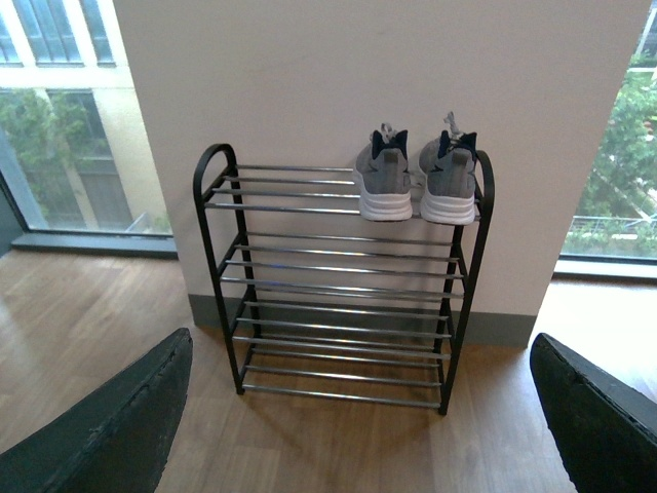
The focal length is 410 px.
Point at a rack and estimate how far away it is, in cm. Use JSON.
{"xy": [354, 338], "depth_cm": 105.3}
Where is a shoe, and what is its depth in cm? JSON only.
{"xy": [382, 175], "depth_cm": 59.4}
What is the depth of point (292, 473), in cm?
79.0
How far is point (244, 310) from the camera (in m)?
1.060
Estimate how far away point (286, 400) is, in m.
0.912
